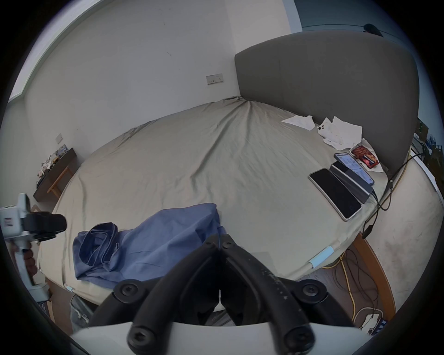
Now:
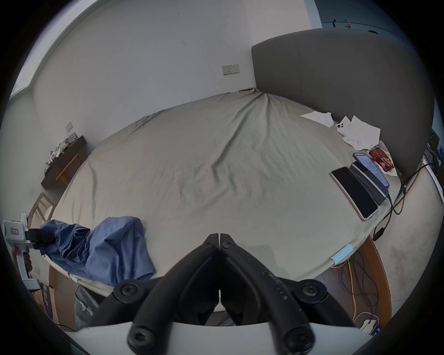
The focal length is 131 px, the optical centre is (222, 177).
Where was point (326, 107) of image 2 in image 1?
[308, 110]
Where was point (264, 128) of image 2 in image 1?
[243, 136]
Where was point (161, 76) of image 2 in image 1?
[147, 87]
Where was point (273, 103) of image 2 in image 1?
[255, 110]
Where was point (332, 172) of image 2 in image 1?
[311, 175]
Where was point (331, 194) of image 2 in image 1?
[309, 197]
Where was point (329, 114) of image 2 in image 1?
[310, 117]
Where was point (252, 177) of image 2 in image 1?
[229, 186]
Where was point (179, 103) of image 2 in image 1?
[165, 114]
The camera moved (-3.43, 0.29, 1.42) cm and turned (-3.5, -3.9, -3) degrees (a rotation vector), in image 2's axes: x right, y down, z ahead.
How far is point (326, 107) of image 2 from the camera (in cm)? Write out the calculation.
Match in image 1: (308, 110)
Lens distortion: too large to triangulate
Depth by eye ≈ 47.6 cm
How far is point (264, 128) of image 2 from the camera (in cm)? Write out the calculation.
Match in image 1: (243, 136)
Lens distortion: too large to triangulate
Depth by eye ≈ 47.7 cm
